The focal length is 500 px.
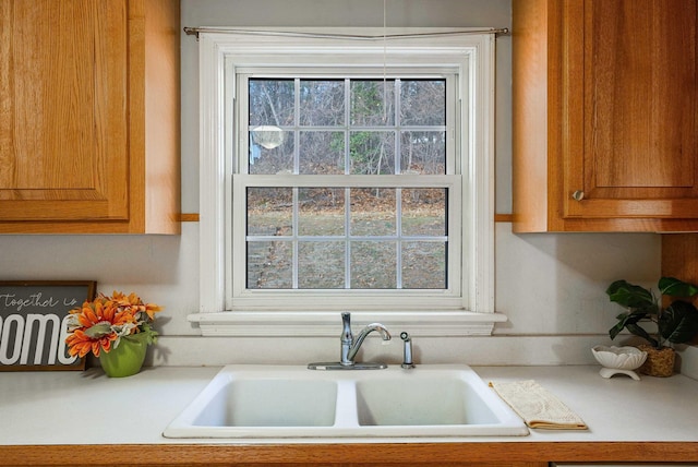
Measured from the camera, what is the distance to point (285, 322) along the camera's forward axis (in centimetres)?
178

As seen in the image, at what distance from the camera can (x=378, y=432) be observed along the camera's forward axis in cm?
118

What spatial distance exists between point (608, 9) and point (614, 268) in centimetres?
90

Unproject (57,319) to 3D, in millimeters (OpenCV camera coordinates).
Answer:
(-1026, 301, 1755)

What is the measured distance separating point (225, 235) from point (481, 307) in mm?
999

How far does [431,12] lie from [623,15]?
2.10ft

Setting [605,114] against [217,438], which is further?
[605,114]

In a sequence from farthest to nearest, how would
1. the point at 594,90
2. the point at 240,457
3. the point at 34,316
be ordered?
the point at 34,316 → the point at 594,90 → the point at 240,457

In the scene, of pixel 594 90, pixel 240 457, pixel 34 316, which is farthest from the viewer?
pixel 34 316

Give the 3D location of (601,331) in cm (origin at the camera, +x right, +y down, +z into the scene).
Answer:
(93, 36, 184)

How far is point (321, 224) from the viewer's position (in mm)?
1969

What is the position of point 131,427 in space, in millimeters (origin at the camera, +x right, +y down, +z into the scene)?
(-536, 477, 1229)

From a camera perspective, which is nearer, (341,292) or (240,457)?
(240,457)

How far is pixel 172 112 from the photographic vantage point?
68.9 inches

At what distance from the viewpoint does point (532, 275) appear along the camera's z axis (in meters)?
1.84

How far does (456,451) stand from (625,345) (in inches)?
40.7

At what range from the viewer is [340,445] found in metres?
1.16

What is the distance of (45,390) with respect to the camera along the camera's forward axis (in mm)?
1527

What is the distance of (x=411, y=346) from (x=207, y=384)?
2.29 feet

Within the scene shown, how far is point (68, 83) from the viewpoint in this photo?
4.78 feet

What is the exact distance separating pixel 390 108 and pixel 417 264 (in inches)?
24.5

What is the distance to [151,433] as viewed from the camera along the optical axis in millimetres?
1193

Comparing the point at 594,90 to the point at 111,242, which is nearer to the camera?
the point at 594,90
